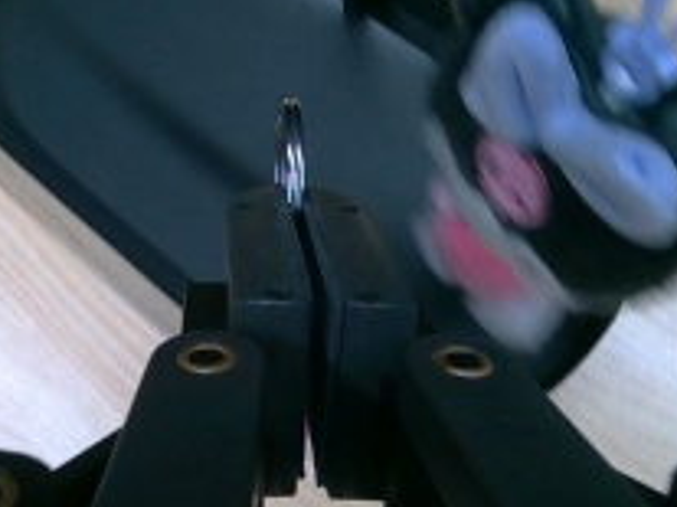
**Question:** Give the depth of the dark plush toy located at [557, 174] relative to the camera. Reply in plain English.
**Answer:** Roughly 148 millimetres from the viewpoint.

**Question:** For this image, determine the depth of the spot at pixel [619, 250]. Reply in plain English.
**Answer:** Roughly 151 millimetres from the viewpoint.

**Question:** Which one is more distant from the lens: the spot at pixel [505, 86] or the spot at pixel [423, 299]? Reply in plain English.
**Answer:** I'd go with the spot at pixel [423, 299].

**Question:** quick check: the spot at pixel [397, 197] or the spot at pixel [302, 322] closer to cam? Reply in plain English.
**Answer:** The nearer one is the spot at pixel [302, 322].

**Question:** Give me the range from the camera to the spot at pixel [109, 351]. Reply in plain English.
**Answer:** That's 268 millimetres.

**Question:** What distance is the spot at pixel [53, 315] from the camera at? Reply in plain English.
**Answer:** I'd estimate 272 millimetres.

